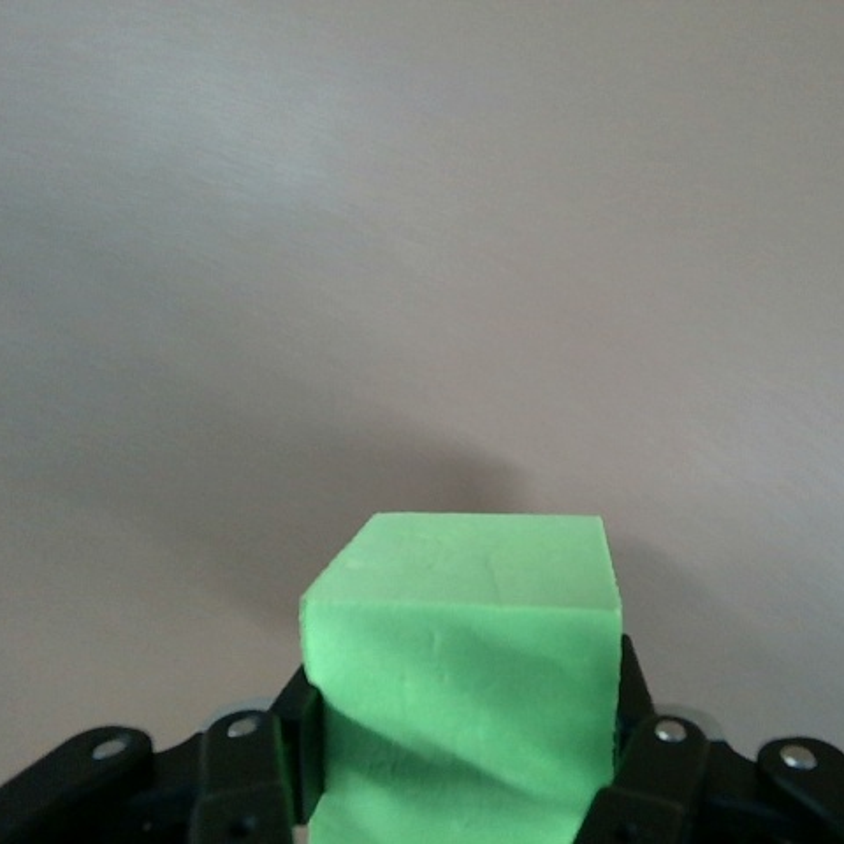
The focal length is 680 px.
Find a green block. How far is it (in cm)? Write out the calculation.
Location: (461, 633)
Endpoints: (310, 678), (618, 678)
Span in the image = 618 − 310 = 308 px
True span ≈ 5.5 cm
Distance from the camera = focal length × true span ÷ span in the image = 680 × 5.5 ÷ 308 = 12.1 cm
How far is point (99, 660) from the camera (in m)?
0.221
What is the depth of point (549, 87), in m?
0.203
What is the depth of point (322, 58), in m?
0.203
